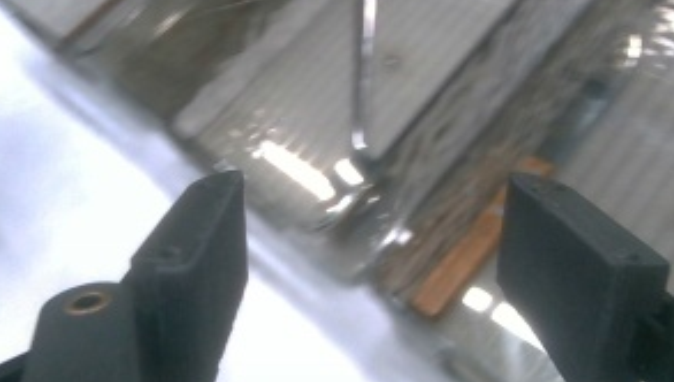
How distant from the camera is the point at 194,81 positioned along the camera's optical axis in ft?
1.061

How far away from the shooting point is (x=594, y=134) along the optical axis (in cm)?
26.0

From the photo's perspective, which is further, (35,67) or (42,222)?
(35,67)

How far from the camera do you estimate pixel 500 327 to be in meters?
0.225

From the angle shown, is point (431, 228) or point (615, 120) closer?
point (431, 228)

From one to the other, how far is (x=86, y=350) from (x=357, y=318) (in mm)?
196

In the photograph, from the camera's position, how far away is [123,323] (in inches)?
2.44

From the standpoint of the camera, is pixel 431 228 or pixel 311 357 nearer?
pixel 431 228

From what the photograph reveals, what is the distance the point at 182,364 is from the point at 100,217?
0.268m

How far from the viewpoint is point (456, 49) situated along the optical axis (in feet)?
1.012

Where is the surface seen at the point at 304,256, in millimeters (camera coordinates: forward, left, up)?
(266, 17, -35)

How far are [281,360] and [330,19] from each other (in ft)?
0.739

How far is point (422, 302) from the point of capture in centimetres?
22.6

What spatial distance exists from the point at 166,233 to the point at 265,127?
0.239m

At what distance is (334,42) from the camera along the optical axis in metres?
0.332

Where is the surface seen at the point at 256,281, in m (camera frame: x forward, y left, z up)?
(0.265, 0.043, -0.048)

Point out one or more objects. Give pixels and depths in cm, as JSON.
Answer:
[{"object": "wooden handle", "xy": [463, 256], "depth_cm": 23.6}, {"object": "metal utensil", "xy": [364, 70], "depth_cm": 31.5}]

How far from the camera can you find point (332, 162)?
0.288m
